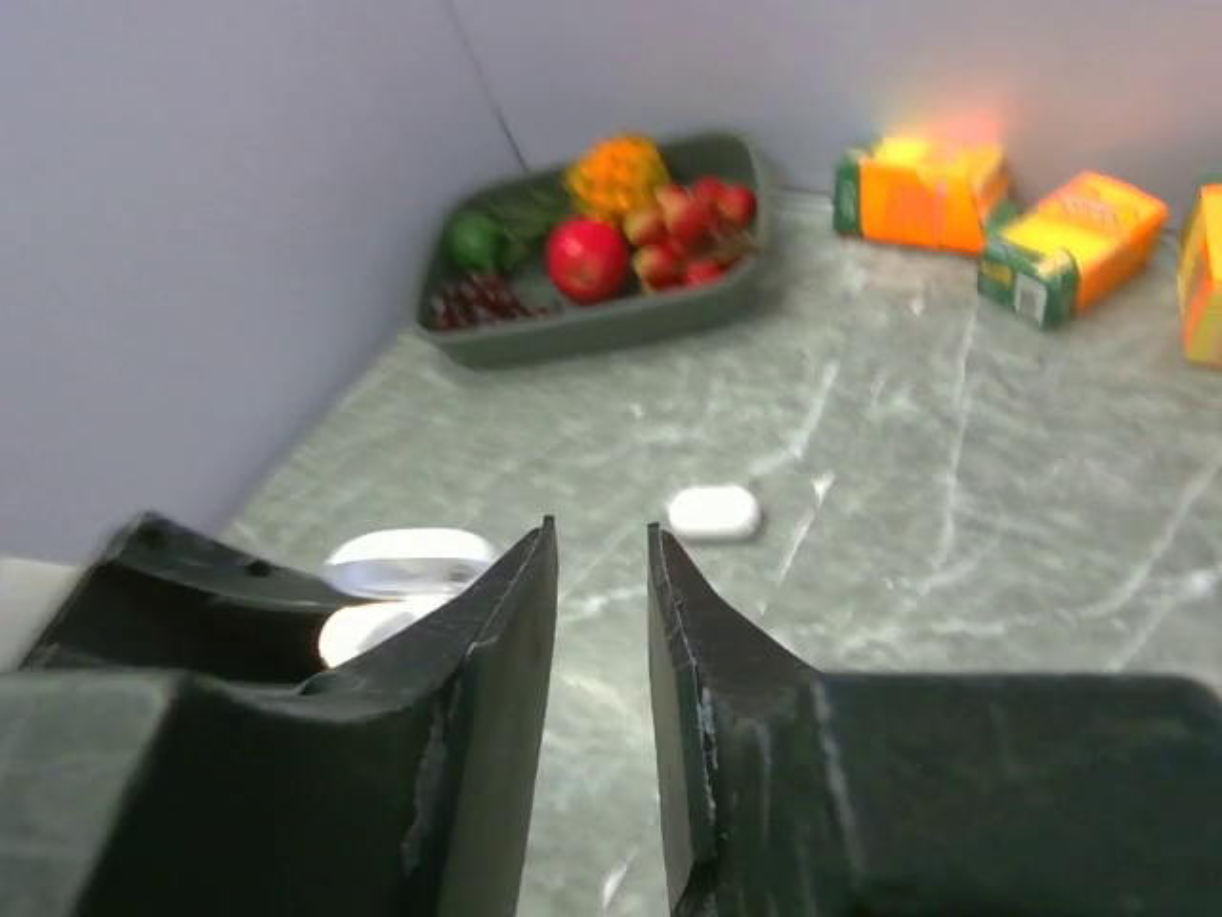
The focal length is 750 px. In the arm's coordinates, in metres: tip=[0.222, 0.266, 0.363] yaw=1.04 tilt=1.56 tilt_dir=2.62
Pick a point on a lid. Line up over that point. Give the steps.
Lid: at (396, 562)
Spot straight below the gripper: (815, 876)
Gap right in the image ~ -0.077 m
Gap up in the image ~ 0.032 m
Image right, in the arm's axes = (cos(yaw), sin(yaw)) = (cos(1.04), sin(1.04)) = (0.506, 0.862)
Image up, in the arm's axes = (-sin(yaw), cos(yaw)) = (-0.862, 0.506)
Move = gap right * image right + gap up * image up = -0.077 * (0.506, 0.862) + 0.032 * (-0.862, 0.506) = (-0.067, -0.050) m
Goal = tip + move = (0.222, 0.266) + (-0.067, -0.050) = (0.155, 0.216) m
Length of the move = sqrt((-0.067)**2 + (-0.050)**2) = 0.084 m
Already lined up (within 0.02 m)? 0.084 >= 0.02, so no
